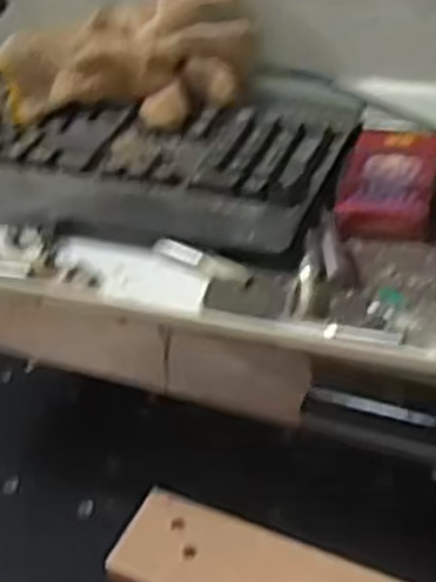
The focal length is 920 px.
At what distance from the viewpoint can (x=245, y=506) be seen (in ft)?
2.324

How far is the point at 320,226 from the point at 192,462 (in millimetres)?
255

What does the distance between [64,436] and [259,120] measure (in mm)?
313

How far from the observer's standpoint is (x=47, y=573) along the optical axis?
680 millimetres

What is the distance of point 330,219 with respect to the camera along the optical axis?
583 millimetres

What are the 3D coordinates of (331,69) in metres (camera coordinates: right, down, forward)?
(0.083, -0.161, 0.673)

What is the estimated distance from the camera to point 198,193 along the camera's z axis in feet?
1.927

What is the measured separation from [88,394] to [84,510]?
113 millimetres

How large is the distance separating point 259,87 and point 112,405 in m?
0.293

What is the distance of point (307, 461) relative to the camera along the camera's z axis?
731mm

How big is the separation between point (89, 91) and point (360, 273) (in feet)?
0.831

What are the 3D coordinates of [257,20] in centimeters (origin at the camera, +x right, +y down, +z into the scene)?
(2.9, -19.2, 65.9)

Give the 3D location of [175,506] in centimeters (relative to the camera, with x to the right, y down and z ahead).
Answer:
(-3.2, 16.2, 69.0)

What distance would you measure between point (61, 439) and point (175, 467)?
0.338 ft

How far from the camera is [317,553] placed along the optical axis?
2.120ft

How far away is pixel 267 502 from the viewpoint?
27.83 inches

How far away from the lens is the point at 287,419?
29.79 inches

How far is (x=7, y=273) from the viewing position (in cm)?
58.8
